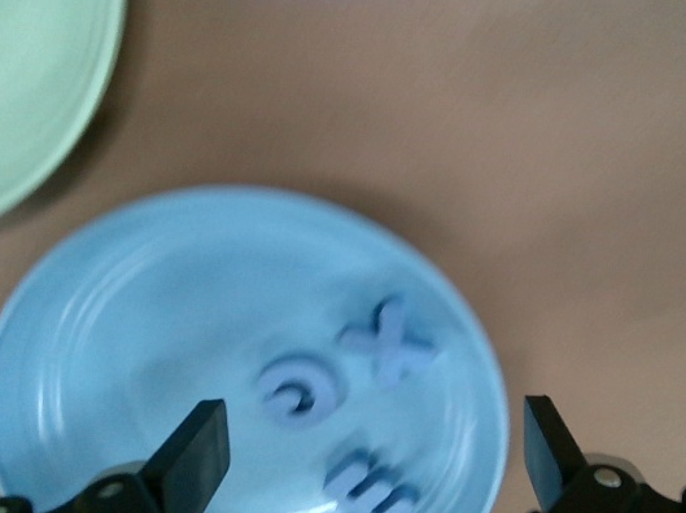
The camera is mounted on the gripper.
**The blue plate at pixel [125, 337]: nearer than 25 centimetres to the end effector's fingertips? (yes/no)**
Yes.

